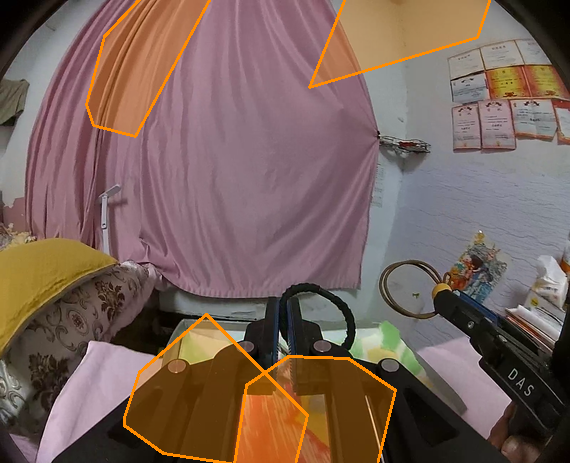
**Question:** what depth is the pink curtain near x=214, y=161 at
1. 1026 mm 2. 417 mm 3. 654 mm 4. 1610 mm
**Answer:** 1.

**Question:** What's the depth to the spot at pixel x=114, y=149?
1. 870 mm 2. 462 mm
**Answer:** 1.

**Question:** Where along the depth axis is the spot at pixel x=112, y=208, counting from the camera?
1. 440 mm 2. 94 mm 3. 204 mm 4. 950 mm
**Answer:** 4.

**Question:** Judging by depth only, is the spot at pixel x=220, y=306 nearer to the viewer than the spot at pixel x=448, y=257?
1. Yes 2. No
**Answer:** 2.

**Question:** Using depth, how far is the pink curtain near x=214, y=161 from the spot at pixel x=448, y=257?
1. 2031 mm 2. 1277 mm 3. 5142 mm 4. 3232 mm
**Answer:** 2.

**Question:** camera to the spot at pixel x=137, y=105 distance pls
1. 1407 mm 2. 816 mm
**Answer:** 2.

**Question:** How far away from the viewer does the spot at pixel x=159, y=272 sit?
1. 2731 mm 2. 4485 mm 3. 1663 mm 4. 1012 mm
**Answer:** 4.

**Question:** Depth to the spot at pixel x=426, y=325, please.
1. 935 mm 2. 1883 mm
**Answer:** 1.

